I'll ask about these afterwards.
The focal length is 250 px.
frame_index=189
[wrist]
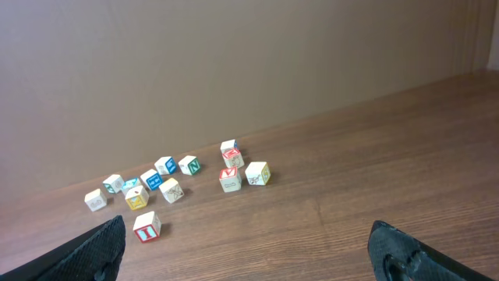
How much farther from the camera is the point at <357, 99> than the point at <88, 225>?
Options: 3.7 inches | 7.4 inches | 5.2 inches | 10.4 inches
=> 5.2 inches
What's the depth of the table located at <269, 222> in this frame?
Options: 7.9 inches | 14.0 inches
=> 14.0 inches
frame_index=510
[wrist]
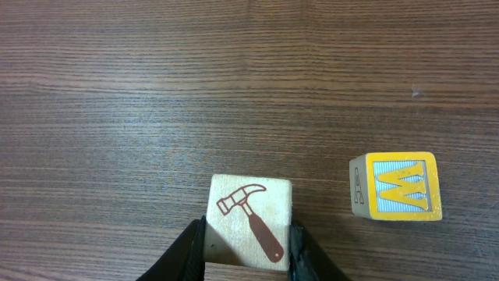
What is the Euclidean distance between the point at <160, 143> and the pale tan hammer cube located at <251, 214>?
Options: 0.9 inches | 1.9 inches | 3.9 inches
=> 3.9 inches
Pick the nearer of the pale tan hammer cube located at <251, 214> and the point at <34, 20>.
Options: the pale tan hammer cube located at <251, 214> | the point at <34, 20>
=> the pale tan hammer cube located at <251, 214>
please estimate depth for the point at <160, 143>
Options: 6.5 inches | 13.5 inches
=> 6.5 inches
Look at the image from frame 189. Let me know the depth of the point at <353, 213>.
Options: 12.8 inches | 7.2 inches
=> 12.8 inches
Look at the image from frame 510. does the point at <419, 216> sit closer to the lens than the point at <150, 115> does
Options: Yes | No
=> Yes
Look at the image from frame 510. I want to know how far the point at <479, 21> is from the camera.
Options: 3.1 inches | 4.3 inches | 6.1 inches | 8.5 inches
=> 6.1 inches
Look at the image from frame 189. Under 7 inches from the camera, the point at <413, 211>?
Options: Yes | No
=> No
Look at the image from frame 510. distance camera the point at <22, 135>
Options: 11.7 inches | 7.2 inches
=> 7.2 inches
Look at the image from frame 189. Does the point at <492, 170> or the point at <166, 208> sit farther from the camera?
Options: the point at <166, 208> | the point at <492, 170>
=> the point at <166, 208>
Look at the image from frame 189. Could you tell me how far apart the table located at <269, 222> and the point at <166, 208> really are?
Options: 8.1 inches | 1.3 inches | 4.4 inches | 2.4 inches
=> 8.1 inches
